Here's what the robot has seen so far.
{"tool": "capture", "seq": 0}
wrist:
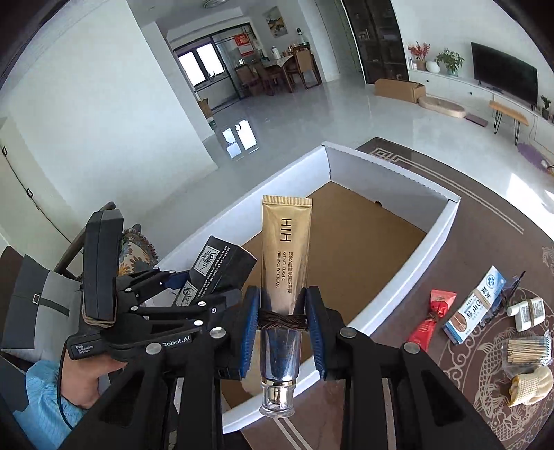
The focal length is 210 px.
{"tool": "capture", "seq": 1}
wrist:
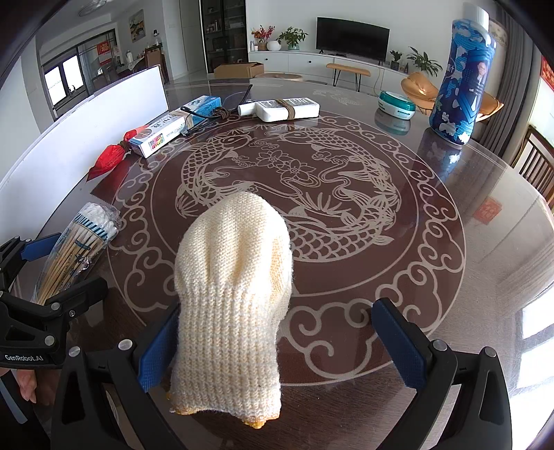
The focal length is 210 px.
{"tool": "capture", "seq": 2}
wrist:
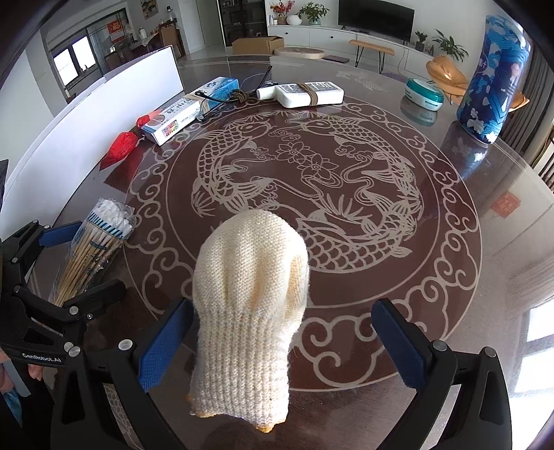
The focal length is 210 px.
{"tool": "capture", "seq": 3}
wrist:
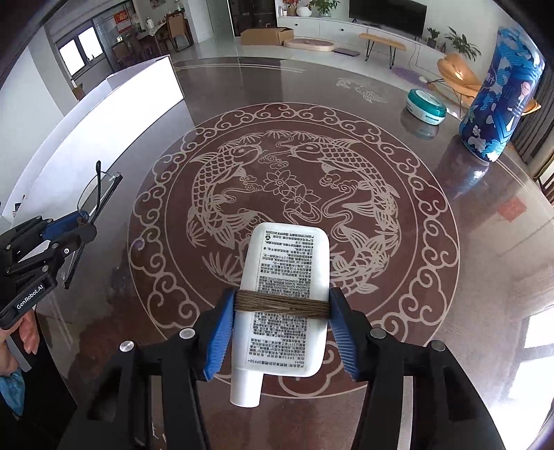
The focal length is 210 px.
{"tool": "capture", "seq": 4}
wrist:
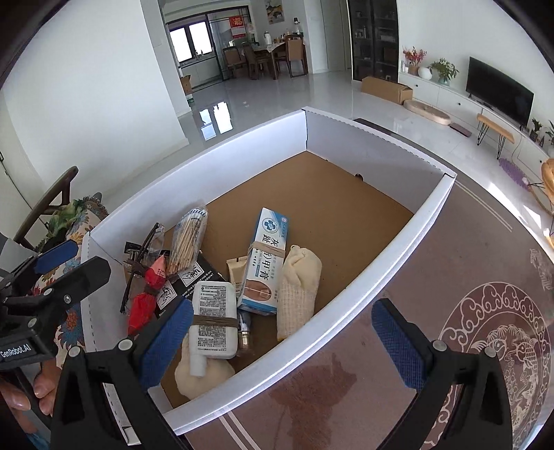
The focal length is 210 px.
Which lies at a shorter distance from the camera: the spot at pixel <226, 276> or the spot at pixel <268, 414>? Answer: spot at pixel <268, 414>
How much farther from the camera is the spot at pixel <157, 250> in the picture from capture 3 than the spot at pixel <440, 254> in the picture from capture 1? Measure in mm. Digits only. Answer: 47
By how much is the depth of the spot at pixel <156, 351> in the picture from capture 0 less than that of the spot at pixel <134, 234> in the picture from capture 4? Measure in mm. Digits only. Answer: 230
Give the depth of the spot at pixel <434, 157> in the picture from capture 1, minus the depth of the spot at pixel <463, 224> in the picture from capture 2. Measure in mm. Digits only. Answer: 78
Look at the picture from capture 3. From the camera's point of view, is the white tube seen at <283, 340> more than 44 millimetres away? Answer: Yes.
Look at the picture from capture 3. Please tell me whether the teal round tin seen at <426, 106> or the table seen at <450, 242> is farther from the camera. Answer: teal round tin
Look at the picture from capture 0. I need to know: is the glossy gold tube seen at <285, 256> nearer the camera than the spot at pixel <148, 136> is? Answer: Yes.
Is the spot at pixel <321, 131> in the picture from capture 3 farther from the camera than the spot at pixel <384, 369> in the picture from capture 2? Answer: Yes.
